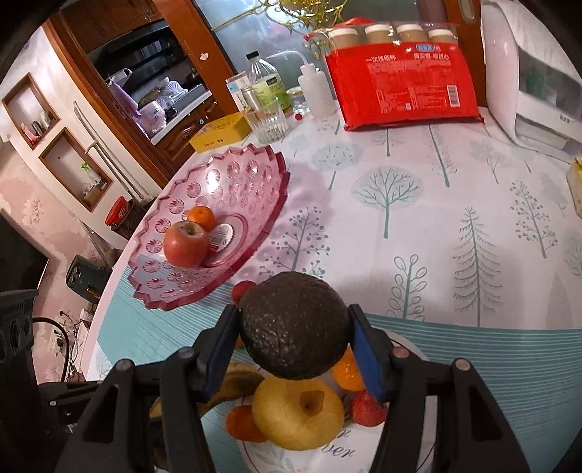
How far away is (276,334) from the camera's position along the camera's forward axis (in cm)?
8.7

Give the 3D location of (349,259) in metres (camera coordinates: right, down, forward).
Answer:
(0.064, 0.025, 0.240)

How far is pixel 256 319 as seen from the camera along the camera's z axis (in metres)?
0.09

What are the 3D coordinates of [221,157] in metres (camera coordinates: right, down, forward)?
(-0.120, -0.137, 0.360)

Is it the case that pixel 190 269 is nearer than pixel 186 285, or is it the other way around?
pixel 186 285

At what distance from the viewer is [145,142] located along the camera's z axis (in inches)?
39.14

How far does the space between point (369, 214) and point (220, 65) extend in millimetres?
633

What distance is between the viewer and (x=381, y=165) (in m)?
0.31

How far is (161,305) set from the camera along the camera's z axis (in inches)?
8.09

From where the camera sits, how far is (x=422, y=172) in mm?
273

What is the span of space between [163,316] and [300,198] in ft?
0.90

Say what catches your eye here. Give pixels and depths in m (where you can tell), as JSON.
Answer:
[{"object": "plate", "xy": [415, 351]}, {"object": "dark avocado", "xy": [293, 326], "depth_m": 0.086}, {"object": "glass", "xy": [264, 123]}]

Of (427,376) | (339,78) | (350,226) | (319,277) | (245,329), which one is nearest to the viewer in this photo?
(427,376)

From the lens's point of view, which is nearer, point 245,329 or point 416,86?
point 245,329

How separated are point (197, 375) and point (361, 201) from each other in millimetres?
267

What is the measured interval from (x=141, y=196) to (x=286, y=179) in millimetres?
1519

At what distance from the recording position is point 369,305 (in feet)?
0.66

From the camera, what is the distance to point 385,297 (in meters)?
0.20
